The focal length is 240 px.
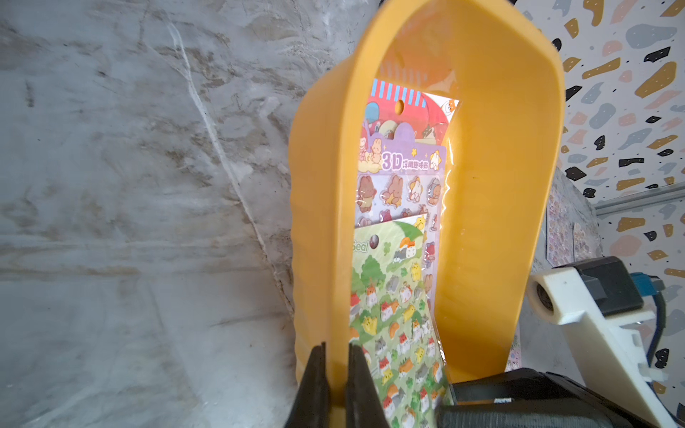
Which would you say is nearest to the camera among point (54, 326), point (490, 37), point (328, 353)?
point (328, 353)

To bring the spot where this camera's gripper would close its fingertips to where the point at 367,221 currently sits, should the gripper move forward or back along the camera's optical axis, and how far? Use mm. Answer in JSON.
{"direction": "forward", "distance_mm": 37}

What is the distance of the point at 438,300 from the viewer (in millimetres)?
200

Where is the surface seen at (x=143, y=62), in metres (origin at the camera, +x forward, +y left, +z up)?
(0.186, 0.150, 0.117)

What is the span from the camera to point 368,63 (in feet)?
0.22

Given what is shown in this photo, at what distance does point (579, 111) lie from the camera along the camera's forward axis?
1.708 feet

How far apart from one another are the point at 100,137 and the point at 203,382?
0.17 m

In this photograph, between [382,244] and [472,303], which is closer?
[382,244]

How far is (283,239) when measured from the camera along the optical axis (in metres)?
0.21

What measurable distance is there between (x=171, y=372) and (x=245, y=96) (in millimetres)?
212

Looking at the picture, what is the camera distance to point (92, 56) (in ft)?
0.56

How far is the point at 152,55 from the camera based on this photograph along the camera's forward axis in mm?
190

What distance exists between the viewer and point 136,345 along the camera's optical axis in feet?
0.49

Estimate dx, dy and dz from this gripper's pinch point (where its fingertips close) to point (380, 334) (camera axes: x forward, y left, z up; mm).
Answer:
(43, -24, -9)

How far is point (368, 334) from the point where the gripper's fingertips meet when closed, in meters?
0.04

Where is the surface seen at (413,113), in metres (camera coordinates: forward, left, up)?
(0.142, -0.044, 0.061)

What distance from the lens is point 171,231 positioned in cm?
17.1

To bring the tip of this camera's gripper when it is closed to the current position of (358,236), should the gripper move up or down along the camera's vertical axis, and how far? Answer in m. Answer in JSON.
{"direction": "up", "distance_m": 0.044}

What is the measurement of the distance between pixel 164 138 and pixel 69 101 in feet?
0.17

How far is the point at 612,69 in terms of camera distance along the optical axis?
449 mm

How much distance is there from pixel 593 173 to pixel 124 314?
0.95m

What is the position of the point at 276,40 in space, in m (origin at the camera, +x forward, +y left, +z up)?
(0.255, 0.066, 0.182)

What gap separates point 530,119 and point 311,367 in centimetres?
17.1

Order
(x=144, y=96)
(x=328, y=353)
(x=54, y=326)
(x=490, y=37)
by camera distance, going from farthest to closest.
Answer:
(x=144, y=96)
(x=54, y=326)
(x=490, y=37)
(x=328, y=353)

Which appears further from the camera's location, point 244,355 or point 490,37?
point 244,355

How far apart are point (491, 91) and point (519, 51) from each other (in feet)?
0.09

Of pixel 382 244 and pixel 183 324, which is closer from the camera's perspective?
pixel 382 244
